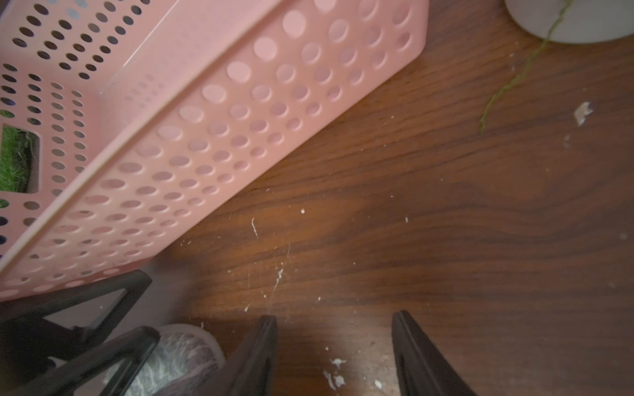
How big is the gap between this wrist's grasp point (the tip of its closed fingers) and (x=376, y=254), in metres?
0.06

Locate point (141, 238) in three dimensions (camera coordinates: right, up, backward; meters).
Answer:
(-0.133, -0.027, -0.162)

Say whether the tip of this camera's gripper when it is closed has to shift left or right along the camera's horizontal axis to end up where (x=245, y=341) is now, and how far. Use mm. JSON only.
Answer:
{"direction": "left", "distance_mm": 27}

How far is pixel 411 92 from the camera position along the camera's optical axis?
14.0cm

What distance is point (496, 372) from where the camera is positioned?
108 millimetres

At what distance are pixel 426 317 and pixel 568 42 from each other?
0.15 m

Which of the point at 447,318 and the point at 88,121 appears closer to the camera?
the point at 447,318

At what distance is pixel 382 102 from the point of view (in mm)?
147

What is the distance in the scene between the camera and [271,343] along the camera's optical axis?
0.09 metres

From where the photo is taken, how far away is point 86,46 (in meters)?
0.25

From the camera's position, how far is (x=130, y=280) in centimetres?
18.1

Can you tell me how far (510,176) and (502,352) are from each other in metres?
0.08

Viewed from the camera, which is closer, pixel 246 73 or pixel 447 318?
pixel 246 73

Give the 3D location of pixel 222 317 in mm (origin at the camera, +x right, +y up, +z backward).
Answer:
(-81, -90, -180)

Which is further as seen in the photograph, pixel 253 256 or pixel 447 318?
pixel 253 256

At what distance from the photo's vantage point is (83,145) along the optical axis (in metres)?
0.26

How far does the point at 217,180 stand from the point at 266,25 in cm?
9.5

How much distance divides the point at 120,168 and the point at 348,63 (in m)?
0.12

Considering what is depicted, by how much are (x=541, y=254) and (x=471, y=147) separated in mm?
59

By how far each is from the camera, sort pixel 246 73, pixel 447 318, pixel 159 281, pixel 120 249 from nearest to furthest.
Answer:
pixel 246 73 < pixel 447 318 < pixel 120 249 < pixel 159 281

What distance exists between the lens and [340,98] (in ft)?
0.45

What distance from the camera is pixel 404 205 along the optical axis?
13.4cm

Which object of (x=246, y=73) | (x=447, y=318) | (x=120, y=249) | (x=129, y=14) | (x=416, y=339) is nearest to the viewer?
(x=416, y=339)

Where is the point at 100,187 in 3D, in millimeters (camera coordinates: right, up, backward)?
(-111, 5, -111)

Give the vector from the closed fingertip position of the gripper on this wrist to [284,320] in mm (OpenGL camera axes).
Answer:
(-27, -30, -61)

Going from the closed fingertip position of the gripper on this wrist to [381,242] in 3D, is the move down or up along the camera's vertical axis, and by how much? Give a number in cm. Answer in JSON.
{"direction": "up", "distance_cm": 2.5}

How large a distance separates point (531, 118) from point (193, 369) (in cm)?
25.1
